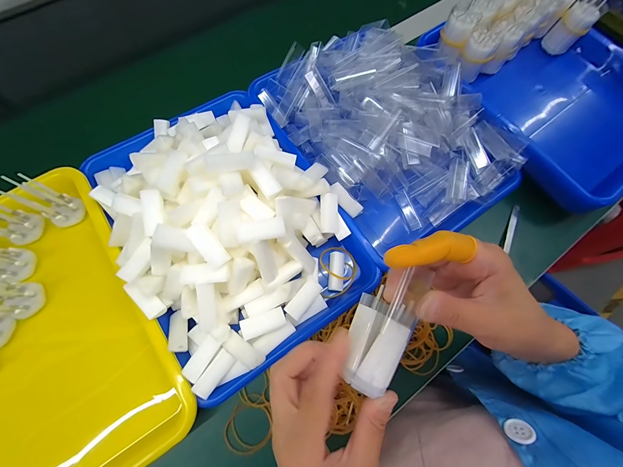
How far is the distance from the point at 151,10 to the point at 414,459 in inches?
67.49

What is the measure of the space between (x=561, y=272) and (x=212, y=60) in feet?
6.389

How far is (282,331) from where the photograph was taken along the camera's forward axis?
29.1cm

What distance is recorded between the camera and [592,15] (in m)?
0.393

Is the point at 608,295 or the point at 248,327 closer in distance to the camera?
the point at 248,327

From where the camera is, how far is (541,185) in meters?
0.365

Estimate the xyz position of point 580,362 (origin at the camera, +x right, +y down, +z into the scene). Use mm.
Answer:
(212, 102, 213)

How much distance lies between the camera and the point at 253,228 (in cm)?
25.6

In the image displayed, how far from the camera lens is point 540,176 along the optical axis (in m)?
0.358

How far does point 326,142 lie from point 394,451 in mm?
360

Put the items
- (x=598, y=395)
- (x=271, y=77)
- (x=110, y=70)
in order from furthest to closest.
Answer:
(x=110, y=70) > (x=271, y=77) > (x=598, y=395)

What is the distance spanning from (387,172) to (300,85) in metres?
0.185

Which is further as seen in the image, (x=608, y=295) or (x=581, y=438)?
(x=608, y=295)

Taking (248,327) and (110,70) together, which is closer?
(248,327)

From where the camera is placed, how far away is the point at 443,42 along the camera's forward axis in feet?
1.293

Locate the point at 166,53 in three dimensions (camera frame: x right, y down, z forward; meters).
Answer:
(-0.703, -0.871, 1.307)

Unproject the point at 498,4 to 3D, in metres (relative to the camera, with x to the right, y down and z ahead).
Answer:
(0.262, -0.320, 0.378)

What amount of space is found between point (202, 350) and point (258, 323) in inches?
2.38

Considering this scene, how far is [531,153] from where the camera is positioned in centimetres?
35.0

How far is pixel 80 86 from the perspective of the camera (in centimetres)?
113.6

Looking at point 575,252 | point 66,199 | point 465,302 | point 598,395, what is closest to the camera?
point 465,302

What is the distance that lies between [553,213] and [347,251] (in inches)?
11.48

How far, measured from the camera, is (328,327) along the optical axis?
296 millimetres
